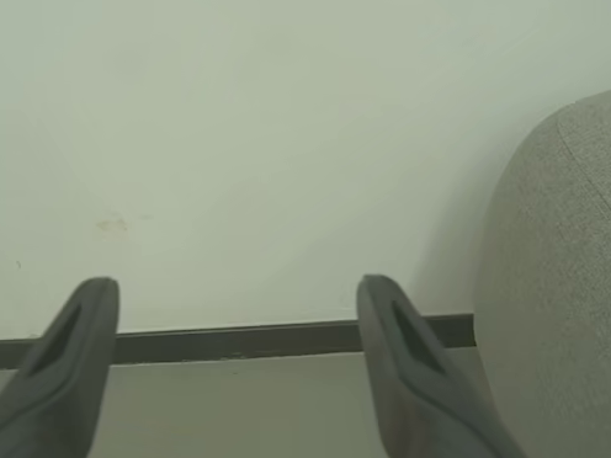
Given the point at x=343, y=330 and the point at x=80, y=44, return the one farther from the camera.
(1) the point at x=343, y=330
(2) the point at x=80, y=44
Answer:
(1) the point at x=343, y=330
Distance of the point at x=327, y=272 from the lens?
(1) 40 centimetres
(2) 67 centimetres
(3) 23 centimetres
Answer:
(2) 67 centimetres
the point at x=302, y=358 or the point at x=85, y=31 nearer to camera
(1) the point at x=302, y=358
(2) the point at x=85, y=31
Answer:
(2) the point at x=85, y=31
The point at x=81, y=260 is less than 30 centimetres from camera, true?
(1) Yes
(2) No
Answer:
(2) No
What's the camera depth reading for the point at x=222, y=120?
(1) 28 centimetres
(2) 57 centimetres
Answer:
(2) 57 centimetres
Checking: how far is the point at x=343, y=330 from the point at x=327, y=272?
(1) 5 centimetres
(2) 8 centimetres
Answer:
(2) 8 centimetres
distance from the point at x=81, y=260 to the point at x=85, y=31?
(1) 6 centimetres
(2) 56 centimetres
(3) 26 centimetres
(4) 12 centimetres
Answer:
(3) 26 centimetres
